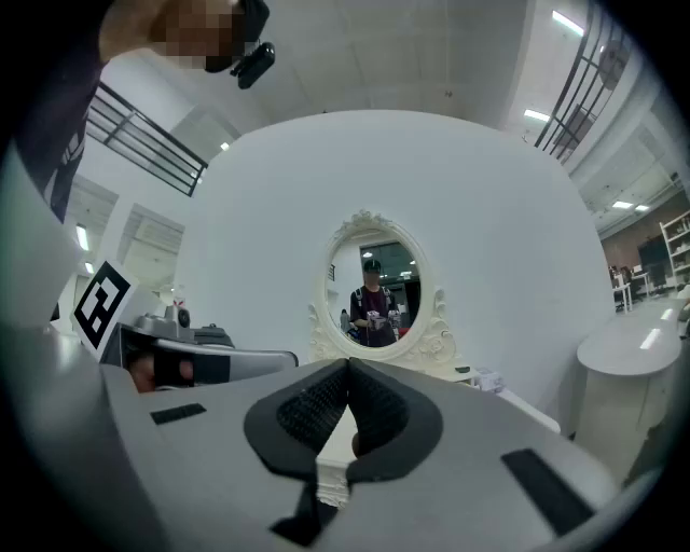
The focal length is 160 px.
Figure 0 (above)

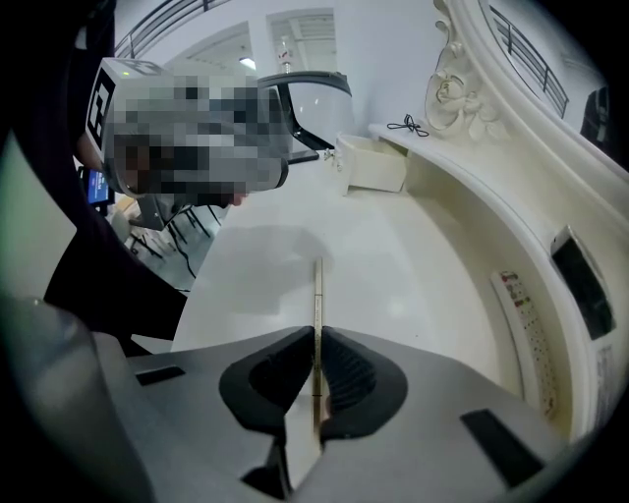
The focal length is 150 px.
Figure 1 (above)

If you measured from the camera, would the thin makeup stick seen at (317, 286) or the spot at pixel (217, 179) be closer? spot at pixel (217, 179)
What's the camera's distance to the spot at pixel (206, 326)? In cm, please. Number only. 11.3
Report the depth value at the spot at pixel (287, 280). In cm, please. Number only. 14.2
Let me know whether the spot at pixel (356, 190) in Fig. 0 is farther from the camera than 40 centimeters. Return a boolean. true
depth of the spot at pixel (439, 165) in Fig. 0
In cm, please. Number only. 76.5
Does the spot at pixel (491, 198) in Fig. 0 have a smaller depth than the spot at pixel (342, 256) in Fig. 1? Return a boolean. false
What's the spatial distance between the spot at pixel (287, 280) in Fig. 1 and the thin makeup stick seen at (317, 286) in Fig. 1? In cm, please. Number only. 3.1
